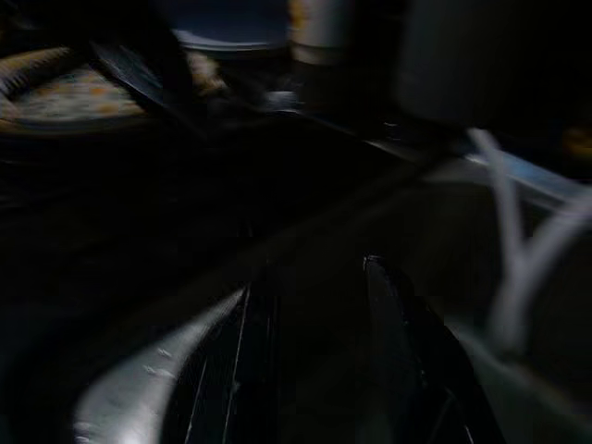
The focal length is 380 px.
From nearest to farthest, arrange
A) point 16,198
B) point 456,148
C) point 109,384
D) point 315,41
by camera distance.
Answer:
1. point 109,384
2. point 16,198
3. point 456,148
4. point 315,41

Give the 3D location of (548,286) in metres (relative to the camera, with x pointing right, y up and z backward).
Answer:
(0.195, -0.056, -0.283)

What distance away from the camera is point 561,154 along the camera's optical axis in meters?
0.321

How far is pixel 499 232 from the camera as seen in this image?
0.302m

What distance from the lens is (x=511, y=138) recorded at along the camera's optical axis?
0.338m

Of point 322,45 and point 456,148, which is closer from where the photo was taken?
point 456,148

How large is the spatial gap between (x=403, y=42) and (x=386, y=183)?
0.503ft

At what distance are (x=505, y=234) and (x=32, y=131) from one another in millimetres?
358

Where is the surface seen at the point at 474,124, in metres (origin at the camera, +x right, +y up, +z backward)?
(0.167, 0.083, -0.342)

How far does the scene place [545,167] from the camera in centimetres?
31.6

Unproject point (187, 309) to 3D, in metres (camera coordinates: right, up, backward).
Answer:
(-0.057, -0.051, -0.199)

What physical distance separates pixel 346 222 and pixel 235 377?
8.15 inches

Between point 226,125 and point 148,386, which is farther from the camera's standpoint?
point 226,125

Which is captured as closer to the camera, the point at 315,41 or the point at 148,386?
the point at 148,386

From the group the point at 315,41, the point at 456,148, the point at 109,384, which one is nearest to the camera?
the point at 109,384

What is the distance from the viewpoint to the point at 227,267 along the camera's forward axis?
0.207 m

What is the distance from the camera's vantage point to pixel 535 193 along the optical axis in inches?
12.00

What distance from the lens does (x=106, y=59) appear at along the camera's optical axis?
144mm

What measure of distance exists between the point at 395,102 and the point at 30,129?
314 mm

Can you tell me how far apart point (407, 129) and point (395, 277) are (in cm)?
27.4

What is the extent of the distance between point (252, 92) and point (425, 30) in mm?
159

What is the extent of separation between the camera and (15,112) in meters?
0.258

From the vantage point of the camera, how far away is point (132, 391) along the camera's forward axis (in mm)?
178
